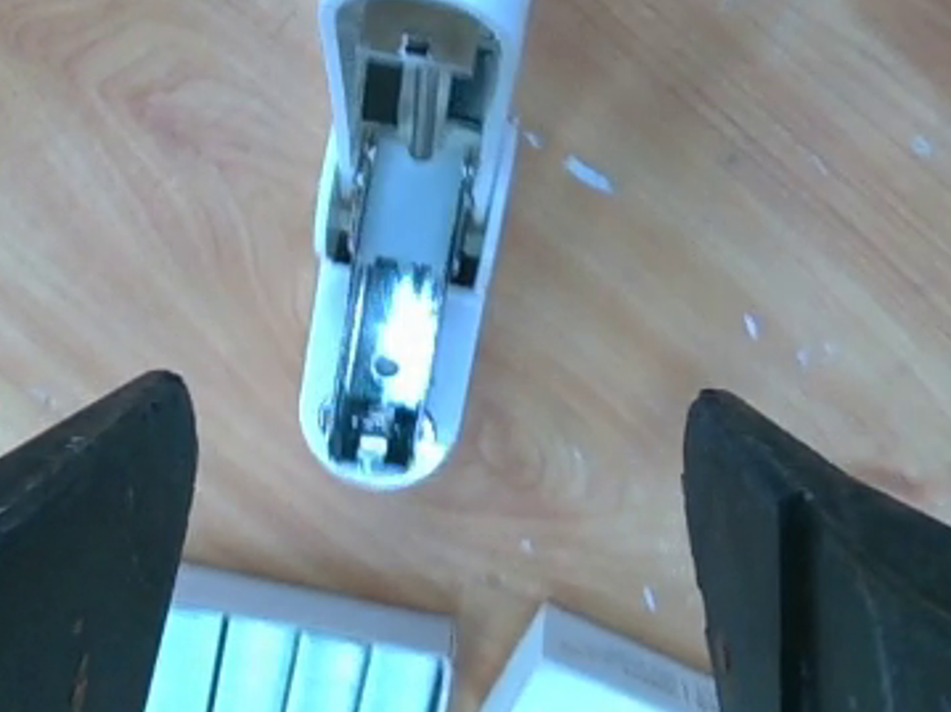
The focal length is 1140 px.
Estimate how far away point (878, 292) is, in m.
0.19
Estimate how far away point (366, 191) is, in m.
0.17
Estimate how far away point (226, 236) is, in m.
0.19
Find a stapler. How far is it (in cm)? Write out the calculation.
Location: (417, 210)
Edges: (324, 163), (508, 186)
Apparent size = sqrt((508 - 324)^2 + (186 - 163)^2) = 185 px
Real size ≈ 2.7 cm
Distance = focal length * real size / apparent size = 1140 * 2.7 / 185 = 16.6 cm
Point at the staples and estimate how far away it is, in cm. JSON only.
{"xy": [311, 678], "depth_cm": 19.8}
